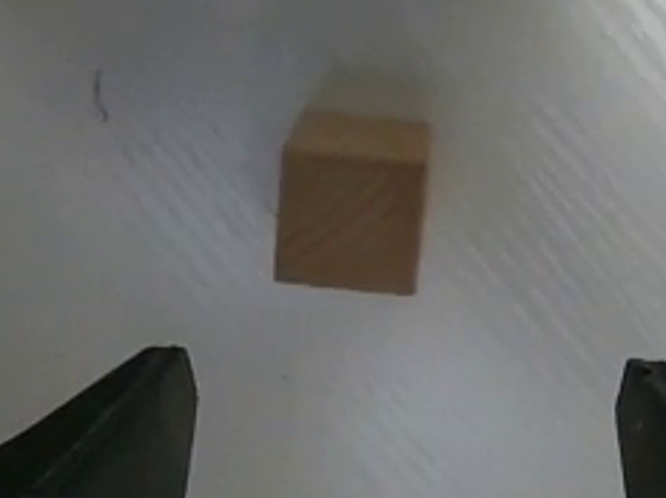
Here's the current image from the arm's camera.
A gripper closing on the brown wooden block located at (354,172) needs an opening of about 2.9 cm.
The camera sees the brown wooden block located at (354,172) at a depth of 22.3 cm.
